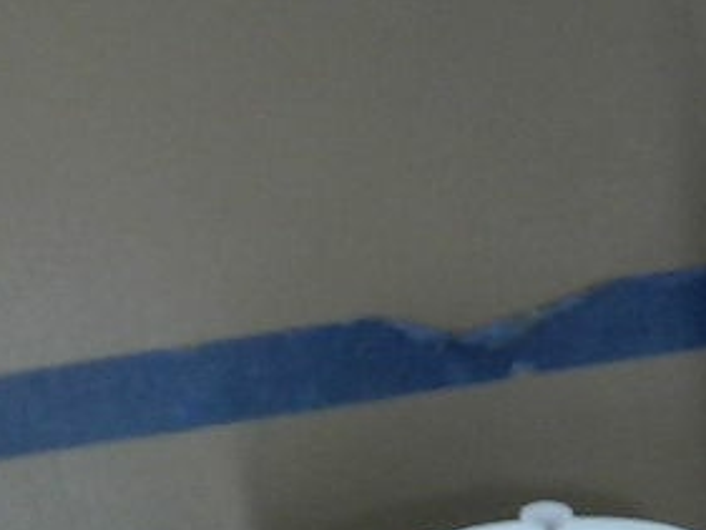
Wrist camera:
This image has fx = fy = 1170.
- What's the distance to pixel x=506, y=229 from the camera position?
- 131 mm.
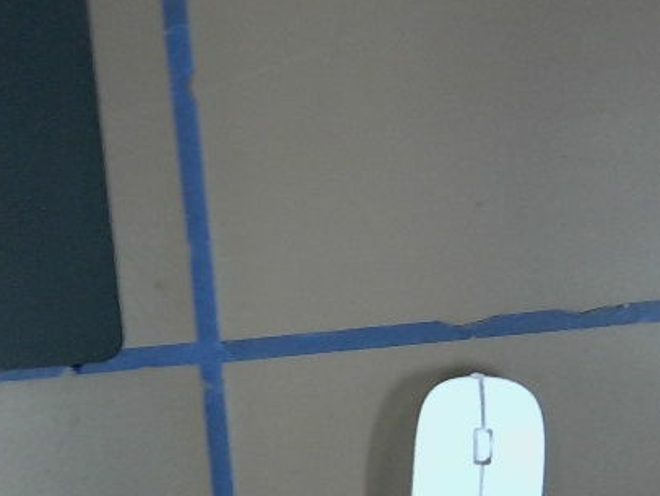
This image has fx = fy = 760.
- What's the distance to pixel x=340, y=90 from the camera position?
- 317 mm.
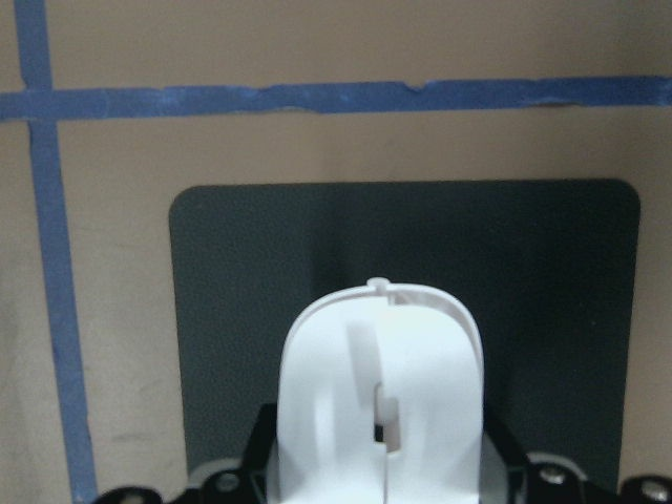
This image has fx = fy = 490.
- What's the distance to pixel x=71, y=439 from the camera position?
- 180 mm.
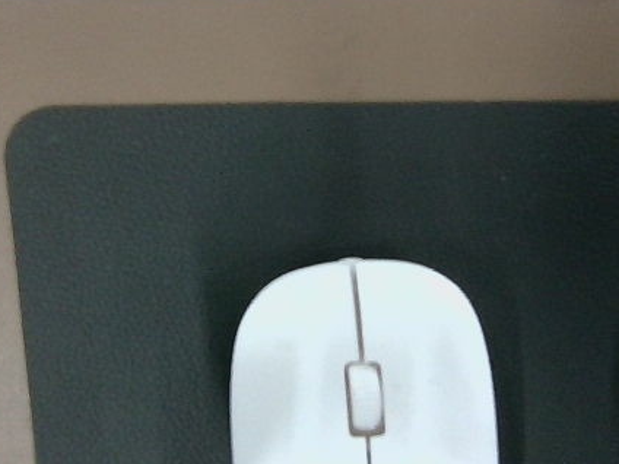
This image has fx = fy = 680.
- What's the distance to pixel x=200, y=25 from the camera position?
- 151 mm.
